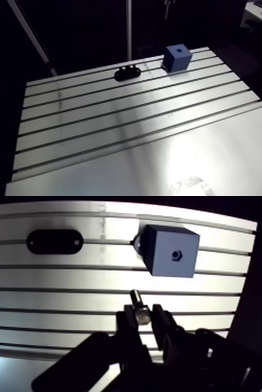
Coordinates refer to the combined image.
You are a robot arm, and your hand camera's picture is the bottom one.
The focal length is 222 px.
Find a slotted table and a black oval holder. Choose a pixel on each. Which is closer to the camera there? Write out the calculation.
Slotted table: at (22, 299), depth ≈ 43.9 cm
Black oval holder: at (54, 241), depth ≈ 37.3 cm
Comparison: 37.3 < 43.9
Closer: black oval holder
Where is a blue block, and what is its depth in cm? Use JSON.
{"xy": [172, 253], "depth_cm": 33.3}
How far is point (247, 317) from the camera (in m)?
1.662
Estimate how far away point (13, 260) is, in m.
0.402
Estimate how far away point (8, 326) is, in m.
0.469
